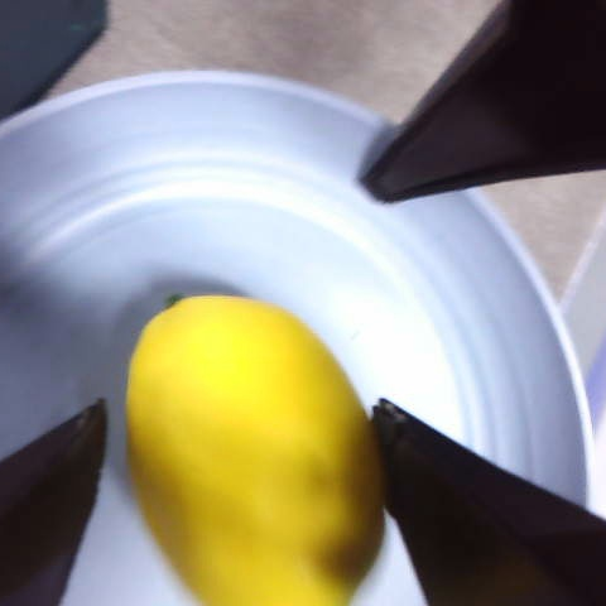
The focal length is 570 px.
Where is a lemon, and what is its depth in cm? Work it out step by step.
Location: (251, 447)
Edges: (128, 450), (375, 450)
Size in pixels = 375 - 128 = 247 px
Physical size ≈ 4.5 cm
Depth = focal length * physical size / size in pixels = 570 * 4.5 / 247 = 10.4 cm
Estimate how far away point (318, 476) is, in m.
0.098
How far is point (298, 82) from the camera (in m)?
0.279
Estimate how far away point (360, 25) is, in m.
0.292
